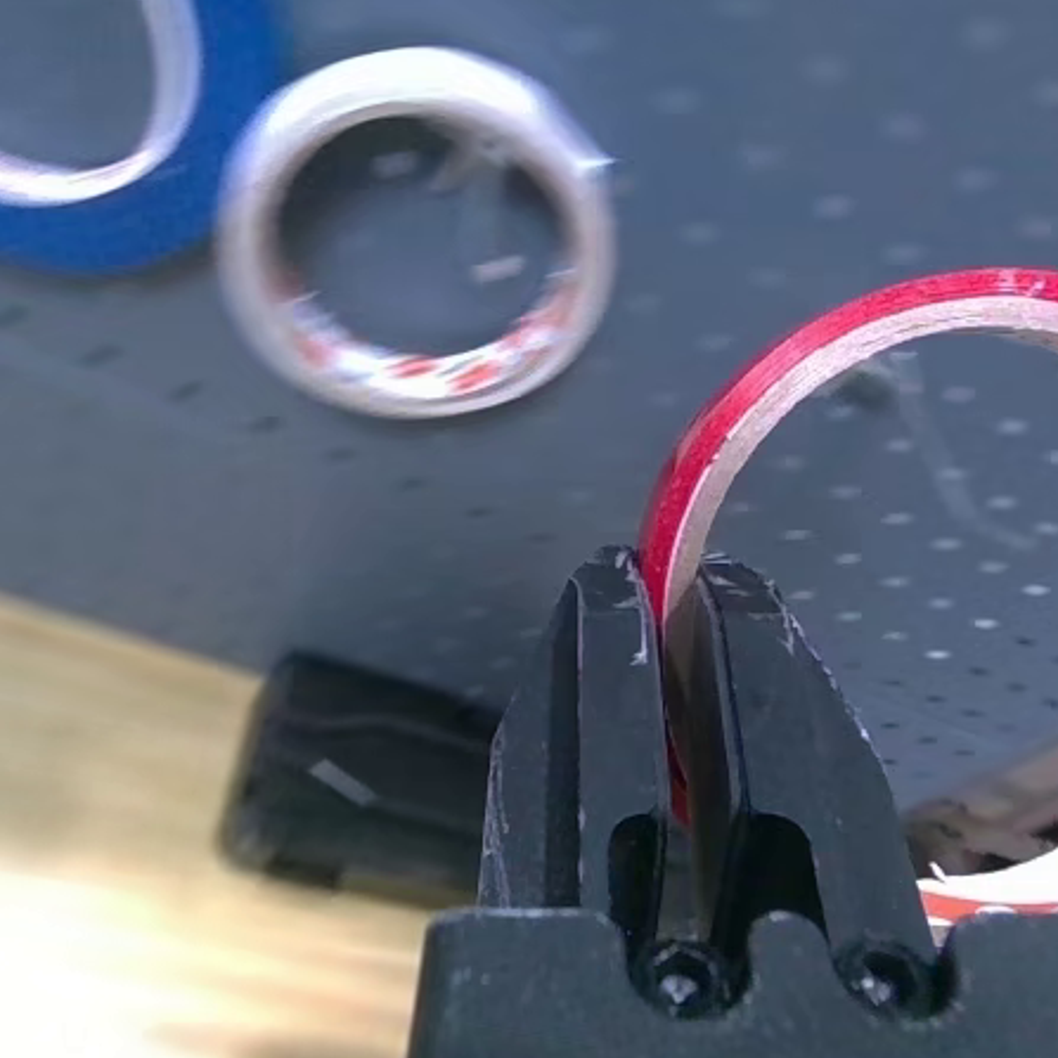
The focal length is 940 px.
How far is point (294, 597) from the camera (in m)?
0.35
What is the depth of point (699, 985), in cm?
6.4
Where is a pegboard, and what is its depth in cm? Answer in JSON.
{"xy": [978, 531], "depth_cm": 32.5}
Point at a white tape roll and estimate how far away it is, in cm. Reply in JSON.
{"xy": [450, 91], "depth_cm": 19.7}
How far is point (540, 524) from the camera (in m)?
0.32
